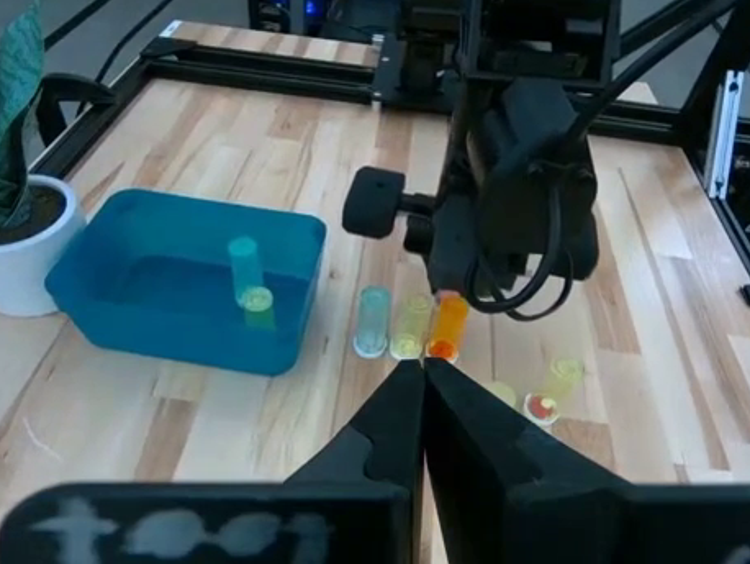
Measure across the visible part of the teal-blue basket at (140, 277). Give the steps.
True span: about 13.5 cm
Edge pixels: (169, 359), (196, 198)
Apparent span = sqrt((196 - 169)^2 + (359 - 198)^2) = 163 px
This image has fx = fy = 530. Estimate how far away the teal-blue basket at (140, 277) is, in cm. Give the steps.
Depth = focal length * true span / apparent span = 530 * 13.5 / 163 = 43.9 cm
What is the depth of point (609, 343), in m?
0.463
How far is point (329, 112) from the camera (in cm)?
68.8
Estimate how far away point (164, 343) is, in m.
0.390
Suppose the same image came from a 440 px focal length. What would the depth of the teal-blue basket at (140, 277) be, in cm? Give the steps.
Depth = focal length * true span / apparent span = 440 * 13.5 / 163 = 36.4 cm
